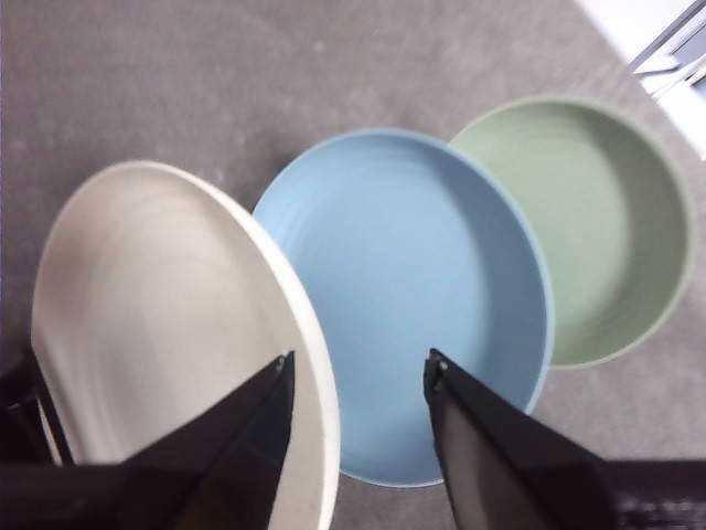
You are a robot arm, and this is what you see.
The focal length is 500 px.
is the gripper right of the light blue plate seen at <413, 254>
No.
whats the distance to the green plate seen at <603, 201> from the gripper fingers
11.7 in.
What forward advance puts the fingertips level with the light blue plate seen at <413, 254>?
6.5 in.
